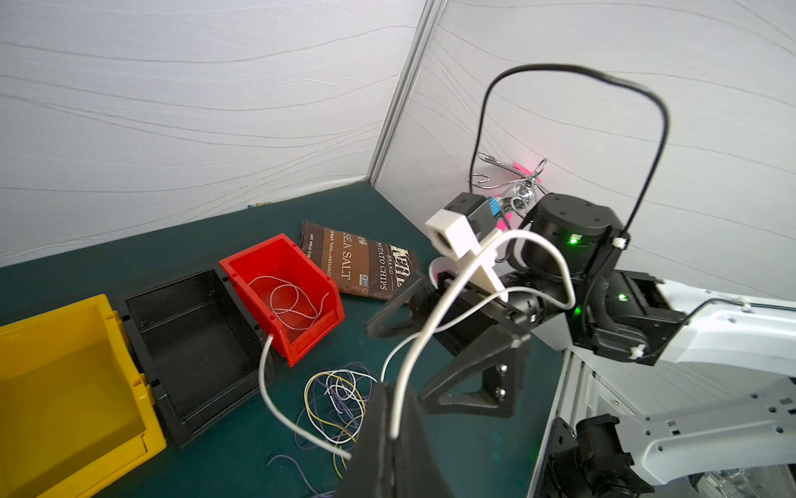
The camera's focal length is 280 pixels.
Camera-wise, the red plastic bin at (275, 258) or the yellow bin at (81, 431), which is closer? The yellow bin
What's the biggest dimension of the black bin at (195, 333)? 18.0cm
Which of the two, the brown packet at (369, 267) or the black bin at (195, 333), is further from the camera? The brown packet
